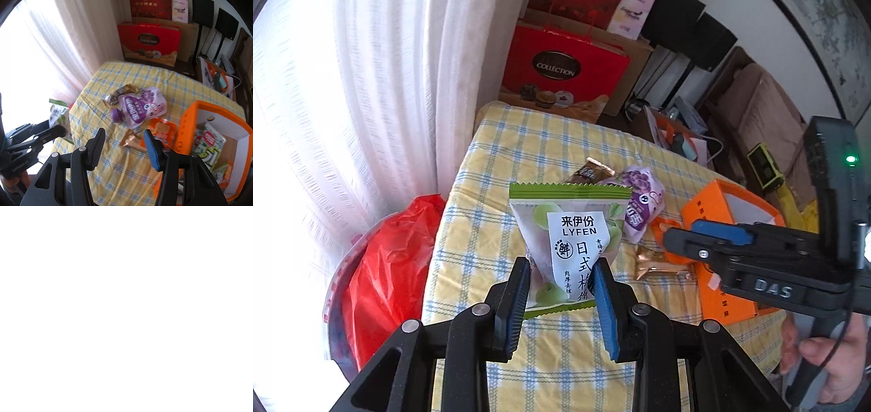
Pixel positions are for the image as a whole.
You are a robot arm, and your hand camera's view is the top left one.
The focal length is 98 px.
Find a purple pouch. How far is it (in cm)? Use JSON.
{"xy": [139, 106], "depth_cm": 20.7}
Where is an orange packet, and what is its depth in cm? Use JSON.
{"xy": [161, 134], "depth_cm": 16.7}
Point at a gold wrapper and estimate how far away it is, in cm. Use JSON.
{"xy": [129, 139], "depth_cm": 18.4}
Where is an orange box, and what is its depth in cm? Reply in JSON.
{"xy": [186, 127], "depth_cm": 13.6}
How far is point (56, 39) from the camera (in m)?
0.19
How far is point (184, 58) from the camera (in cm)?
48.3
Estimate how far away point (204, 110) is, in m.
0.14
